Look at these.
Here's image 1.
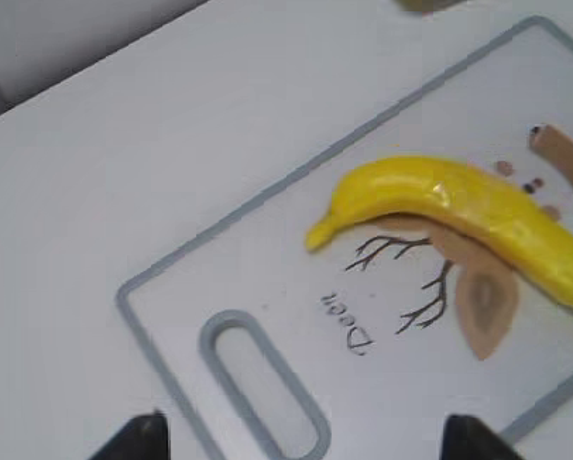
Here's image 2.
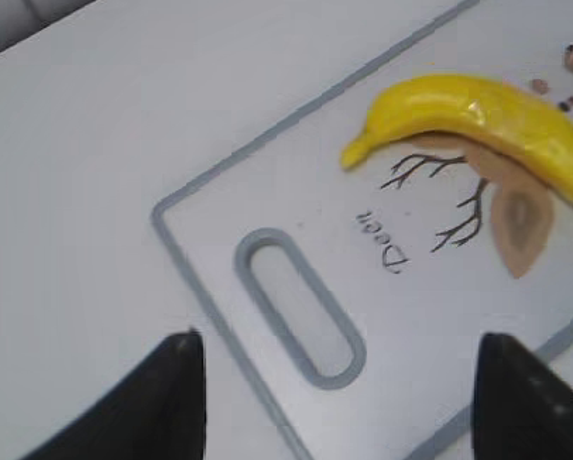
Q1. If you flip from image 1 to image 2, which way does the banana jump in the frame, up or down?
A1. up

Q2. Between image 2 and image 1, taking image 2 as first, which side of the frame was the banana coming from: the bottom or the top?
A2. the top

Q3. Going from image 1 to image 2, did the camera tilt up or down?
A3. down

